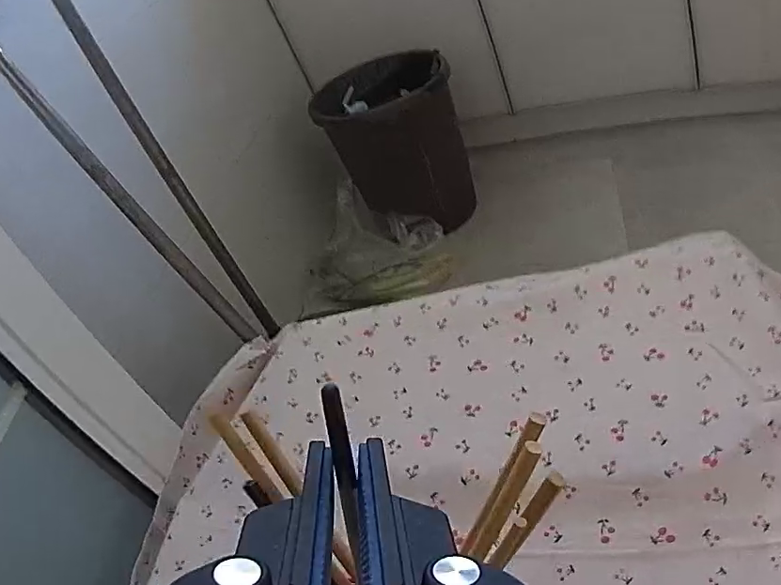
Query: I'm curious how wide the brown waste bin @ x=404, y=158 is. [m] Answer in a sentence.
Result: The physical width of the brown waste bin @ x=404, y=158 comes out to 0.210 metres.
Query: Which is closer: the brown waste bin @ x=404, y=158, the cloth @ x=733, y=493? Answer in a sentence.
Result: Of the brown waste bin @ x=404, y=158 and the cloth @ x=733, y=493, the shallower in depth is the cloth.
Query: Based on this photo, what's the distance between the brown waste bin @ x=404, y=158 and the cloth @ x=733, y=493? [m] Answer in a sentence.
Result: distance from the brown waste bin @ x=404, y=158 to the cloth @ x=733, y=493 is roughly 0.743 metres
